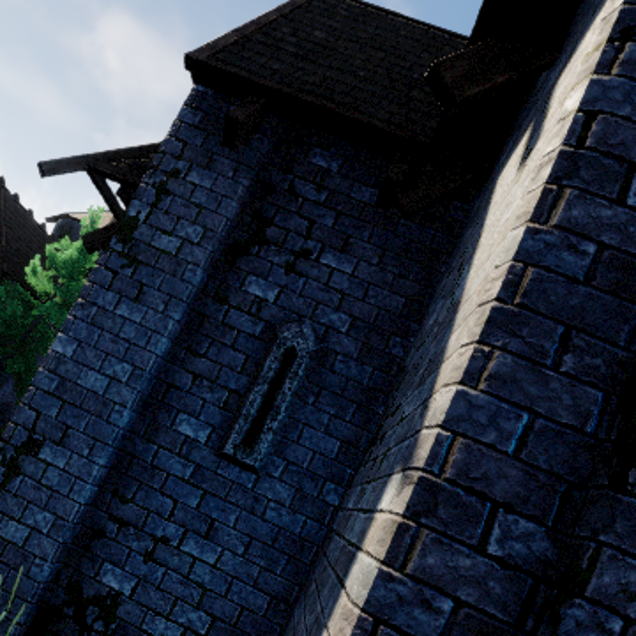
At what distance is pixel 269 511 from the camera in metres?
4.86

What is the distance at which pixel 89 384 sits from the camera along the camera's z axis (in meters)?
4.96

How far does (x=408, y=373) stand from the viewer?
13.8 feet

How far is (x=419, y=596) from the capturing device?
1.96 m

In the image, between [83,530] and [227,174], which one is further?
[227,174]

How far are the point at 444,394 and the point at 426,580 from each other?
0.72 meters

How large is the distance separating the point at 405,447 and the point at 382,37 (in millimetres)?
6442

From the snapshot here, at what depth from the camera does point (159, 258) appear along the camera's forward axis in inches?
212

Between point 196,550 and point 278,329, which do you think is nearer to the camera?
point 196,550

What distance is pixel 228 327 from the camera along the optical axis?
5407 millimetres

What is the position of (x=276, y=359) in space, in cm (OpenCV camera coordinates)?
(-40, 41, 525)

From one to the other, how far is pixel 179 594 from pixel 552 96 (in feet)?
14.9

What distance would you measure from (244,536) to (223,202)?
3.15m

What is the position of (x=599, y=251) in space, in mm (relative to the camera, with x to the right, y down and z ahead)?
(1096, -239, 2419)

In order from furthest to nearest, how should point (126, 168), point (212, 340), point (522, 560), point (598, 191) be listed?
point (126, 168)
point (212, 340)
point (598, 191)
point (522, 560)

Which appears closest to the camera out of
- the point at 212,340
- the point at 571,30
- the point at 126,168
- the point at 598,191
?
the point at 598,191

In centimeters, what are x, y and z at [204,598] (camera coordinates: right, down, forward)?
(-100, 246, 459)

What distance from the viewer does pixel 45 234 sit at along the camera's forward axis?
87.2 ft

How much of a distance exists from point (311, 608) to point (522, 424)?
1913 millimetres

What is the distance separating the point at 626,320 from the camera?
2329 millimetres

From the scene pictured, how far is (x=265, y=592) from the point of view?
182 inches

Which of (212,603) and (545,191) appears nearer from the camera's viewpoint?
(545,191)

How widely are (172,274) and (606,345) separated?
396 cm
